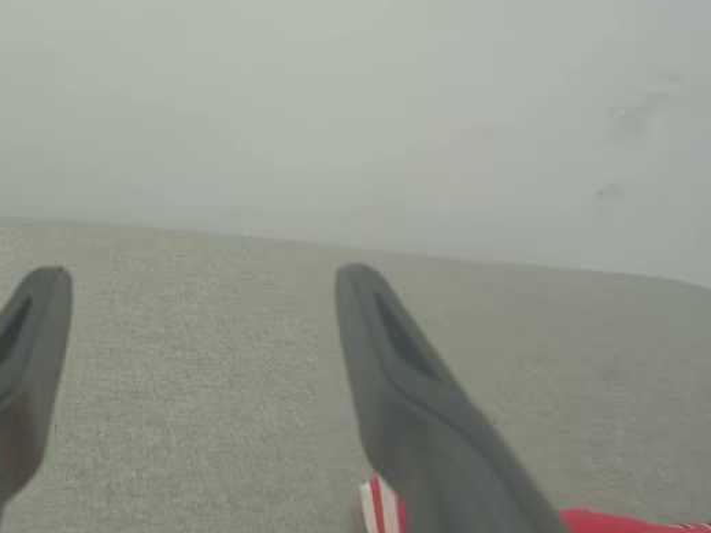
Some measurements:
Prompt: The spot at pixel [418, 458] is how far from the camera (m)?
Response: 0.078 meters

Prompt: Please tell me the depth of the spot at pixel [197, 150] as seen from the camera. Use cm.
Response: 65.3 centimeters

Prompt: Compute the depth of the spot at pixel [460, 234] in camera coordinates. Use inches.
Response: 33.2 inches

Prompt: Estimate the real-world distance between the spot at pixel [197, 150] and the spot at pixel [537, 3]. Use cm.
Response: 37.6 centimeters

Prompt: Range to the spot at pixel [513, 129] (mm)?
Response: 790 millimeters

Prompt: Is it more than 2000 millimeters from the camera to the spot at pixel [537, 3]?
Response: No

